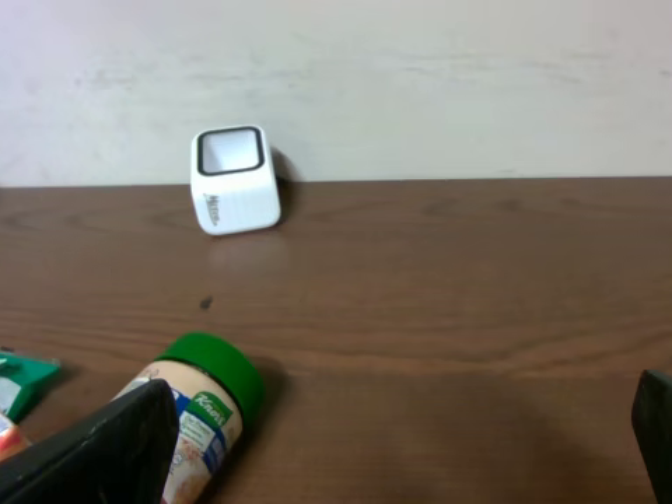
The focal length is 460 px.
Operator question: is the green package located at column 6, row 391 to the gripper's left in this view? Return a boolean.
True
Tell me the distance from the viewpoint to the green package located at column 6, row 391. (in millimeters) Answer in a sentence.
The green package located at column 6, row 391 sits about 298 millimetres away.
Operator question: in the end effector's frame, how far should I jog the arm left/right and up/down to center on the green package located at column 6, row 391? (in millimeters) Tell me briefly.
Move 259 millimetres left and 137 millimetres down.
